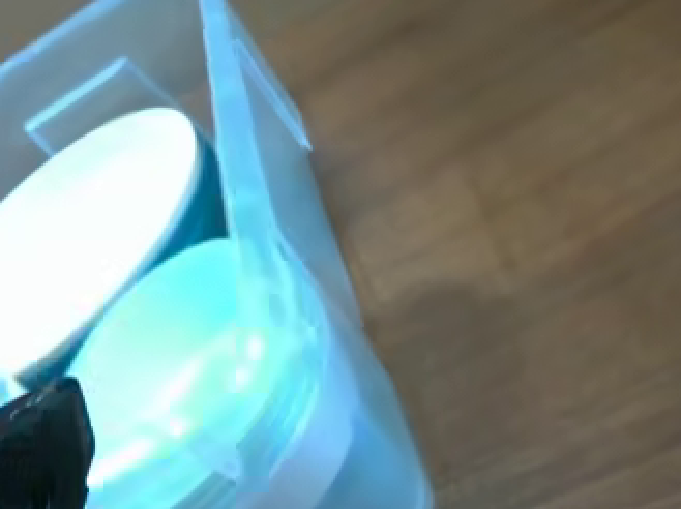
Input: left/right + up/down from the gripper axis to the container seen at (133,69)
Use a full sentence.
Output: The alignment correction needed for the container seen at (133,69) in the tool frame is 19.9cm left and 5.4cm down.
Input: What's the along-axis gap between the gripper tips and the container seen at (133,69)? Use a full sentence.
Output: Counting only the direction the gripper points, the container seen at (133,69) is ahead of the jaw tips by 35.9cm.
